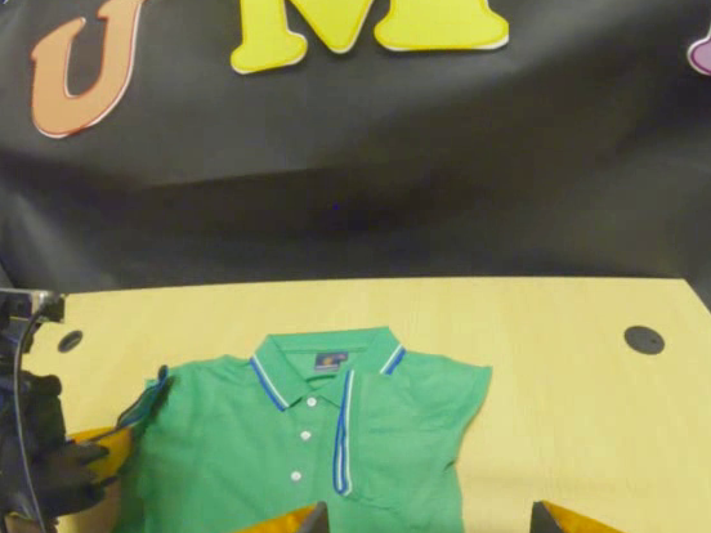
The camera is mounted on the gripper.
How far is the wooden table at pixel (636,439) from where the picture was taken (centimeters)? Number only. 28.5
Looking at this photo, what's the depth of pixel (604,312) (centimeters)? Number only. 45.2
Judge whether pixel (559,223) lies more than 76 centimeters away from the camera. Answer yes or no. no
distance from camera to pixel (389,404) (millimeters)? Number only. 363
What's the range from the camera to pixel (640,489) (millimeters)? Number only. 239
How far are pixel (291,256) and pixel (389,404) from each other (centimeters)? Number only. 35.4
